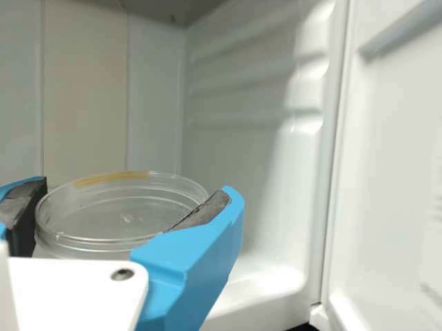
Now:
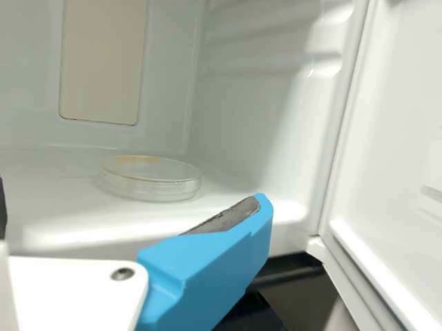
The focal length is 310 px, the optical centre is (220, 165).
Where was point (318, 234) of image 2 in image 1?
[320, 302]
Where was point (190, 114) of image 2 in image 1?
[181, 165]
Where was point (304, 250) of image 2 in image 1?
[307, 321]
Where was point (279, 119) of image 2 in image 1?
[267, 175]
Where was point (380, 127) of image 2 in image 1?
[370, 190]
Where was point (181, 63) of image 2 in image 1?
[167, 116]
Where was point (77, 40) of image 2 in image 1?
[59, 106]
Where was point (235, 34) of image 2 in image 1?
[216, 87]
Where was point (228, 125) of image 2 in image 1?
[217, 178]
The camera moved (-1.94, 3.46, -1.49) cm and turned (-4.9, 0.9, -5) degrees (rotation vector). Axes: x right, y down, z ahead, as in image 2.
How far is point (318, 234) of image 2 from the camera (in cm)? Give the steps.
Match in image 1: (320, 302)
Lens distortion: small
Without the rotation = (320, 302) rotated by (4.9, -0.9, 5) degrees = (301, 278)
Parallax in y = 278 − 234 = 44 px
Pixels from centre = 278 − 165 = 113 px
Depth = (focal length × move down − pixels from centre × move ahead) / parallax = (310 × 3.46 − 113 × (-1.49)) / 44 = (1072.6 − (-168.37)) / 44 = 1240.97 / 44 = 28.2 cm
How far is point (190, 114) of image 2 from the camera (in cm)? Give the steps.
Match in image 1: (181, 165)
Lens distortion: small
Without the rotation = (181, 165) rotated by (4.9, -0.9, 5) degrees = (177, 135)
Parallax in y = 135 − 114 = 21 px
Pixels from centre = 135 − 165 = -30 px
Depth = (focal length × move down − pixels from centre × move ahead) / parallax = (310 × 3.46 − (-30) × (-1.49)) / 21 = (1072.6 − 44.7) / 21 = 1027.9 / 21 = 48.9 cm
